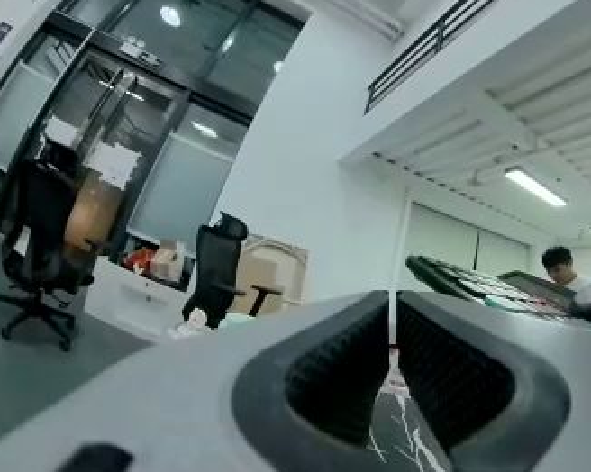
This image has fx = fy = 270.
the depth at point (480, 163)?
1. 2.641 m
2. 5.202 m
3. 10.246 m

1

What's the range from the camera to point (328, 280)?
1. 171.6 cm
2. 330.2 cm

2

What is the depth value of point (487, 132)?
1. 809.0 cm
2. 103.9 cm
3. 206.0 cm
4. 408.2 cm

3

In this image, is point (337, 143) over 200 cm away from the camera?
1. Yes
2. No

1

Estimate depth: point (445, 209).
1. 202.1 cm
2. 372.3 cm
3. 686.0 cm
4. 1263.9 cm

2

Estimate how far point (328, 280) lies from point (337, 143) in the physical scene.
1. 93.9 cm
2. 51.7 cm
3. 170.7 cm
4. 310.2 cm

3

